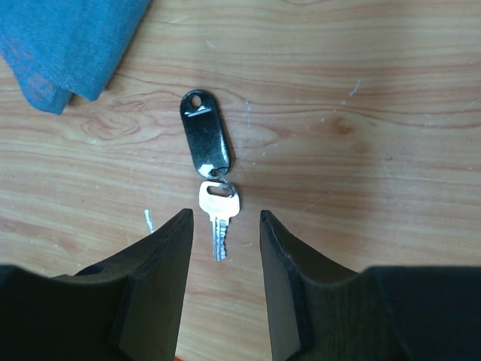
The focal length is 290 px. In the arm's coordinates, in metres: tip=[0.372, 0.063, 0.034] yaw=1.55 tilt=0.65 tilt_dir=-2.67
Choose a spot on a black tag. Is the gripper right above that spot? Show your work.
Black tag: at (206, 141)
Where the gripper would land: (237, 204)
Error right in the picture ≈ -0.018 m
Error up in the picture ≈ 0.035 m
Picture right, in the arm's axes = (cos(yaw), sin(yaw)) = (cos(1.55), sin(1.55)) = (0.021, 1.000)
Picture up, in the arm's axes = (-sin(yaw), cos(yaw)) = (-1.000, 0.021)
Move = error right × picture right + error up × picture up = -0.018 × (0.021, 1.000) + 0.035 × (-1.000, 0.021) = (-0.035, -0.017) m
New position = tip + move = (0.372, 0.063) + (-0.035, -0.017) = (0.337, 0.046) m
Distance to move = √((-0.035)² + (-0.017)²) = 0.039 m
Lined up (within 0.02 m)? 0.039 ≥ 0.02, so no
